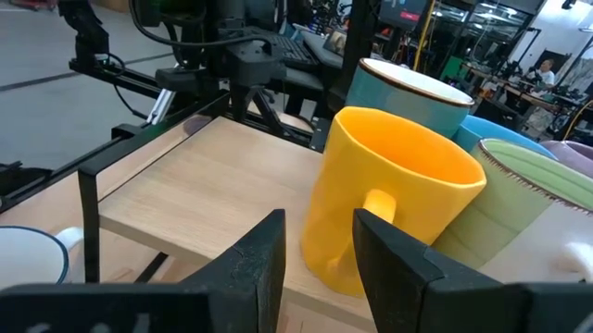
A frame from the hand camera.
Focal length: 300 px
The range from the camera to the orange mug at 389,186 is 0.140 metres.
In the real scene, the orange mug at 389,186 and the spot at 283,70 are separated by 0.357 metres, point to point.
Looking through the camera, the spot at 477,70 is about 4.502 metres away.
In the real scene, the spot at 585,140 and the spot at 439,69 are separated by 2.180 metres, point to point.
Seen from the camera, the spot at 585,140 lies at a depth of 3.153 metres.
In camera coordinates, the spot at 187,83 has a depth of 0.353 metres.
The distance between the lens and the spot at 283,70 is 0.455 metres.
The spot at 508,179 appears at a camera distance of 0.154 metres.
